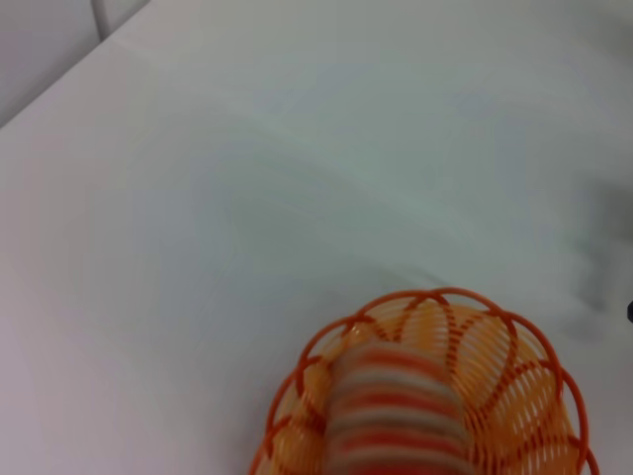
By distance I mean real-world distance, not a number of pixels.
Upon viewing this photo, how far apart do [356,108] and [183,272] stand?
6.44 inches

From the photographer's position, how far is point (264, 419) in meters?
0.286

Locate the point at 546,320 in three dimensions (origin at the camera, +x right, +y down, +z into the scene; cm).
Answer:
(12.8, 4.3, 32.9)

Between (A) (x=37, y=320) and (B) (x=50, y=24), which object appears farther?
(B) (x=50, y=24)

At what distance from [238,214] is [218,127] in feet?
0.223

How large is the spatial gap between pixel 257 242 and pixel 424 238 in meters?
0.097

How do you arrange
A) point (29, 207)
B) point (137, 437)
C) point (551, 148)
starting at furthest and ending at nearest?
point (551, 148)
point (29, 207)
point (137, 437)

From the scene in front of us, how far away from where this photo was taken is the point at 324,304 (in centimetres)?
32.1

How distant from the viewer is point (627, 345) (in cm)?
32.5

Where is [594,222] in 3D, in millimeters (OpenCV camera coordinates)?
(172, -11, 368)

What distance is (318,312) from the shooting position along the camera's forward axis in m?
0.318

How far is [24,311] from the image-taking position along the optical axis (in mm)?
303

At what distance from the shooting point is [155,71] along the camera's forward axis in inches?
15.75

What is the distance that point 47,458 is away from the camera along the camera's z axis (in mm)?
268

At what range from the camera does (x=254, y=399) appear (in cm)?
29.0

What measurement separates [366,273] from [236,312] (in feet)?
0.245

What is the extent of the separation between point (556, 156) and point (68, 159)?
303 millimetres

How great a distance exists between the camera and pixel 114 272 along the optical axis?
1.047ft

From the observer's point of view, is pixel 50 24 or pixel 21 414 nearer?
pixel 21 414

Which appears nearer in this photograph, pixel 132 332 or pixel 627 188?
pixel 132 332

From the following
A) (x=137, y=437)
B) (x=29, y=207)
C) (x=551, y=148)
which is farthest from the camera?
(x=551, y=148)

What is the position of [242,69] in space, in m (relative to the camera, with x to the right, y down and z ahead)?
(-0.045, -0.116, 0.409)

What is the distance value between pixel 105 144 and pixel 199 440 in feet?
0.612
